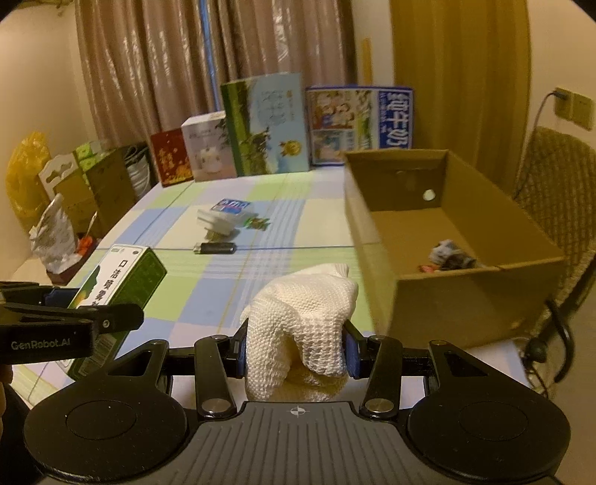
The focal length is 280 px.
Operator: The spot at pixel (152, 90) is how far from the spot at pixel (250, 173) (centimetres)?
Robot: 126.4
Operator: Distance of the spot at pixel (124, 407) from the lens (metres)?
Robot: 0.049
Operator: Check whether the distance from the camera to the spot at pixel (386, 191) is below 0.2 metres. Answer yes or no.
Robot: no
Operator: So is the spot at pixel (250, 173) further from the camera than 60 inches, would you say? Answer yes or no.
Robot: no
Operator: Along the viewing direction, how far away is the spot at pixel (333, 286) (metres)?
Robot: 0.127
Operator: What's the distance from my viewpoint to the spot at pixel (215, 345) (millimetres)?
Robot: 90
